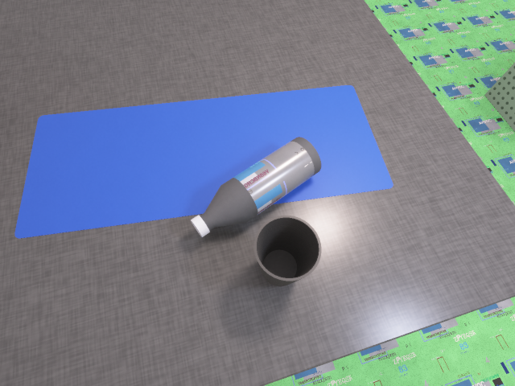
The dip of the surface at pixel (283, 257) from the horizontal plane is 0 deg.
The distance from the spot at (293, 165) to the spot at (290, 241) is 11.3 cm.
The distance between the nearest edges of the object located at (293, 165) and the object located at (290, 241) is 4.4 cm.
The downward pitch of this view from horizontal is 63 deg.
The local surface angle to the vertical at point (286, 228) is 7 deg.
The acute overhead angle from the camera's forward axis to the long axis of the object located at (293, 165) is 49 deg.
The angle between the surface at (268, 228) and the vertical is 8 deg.
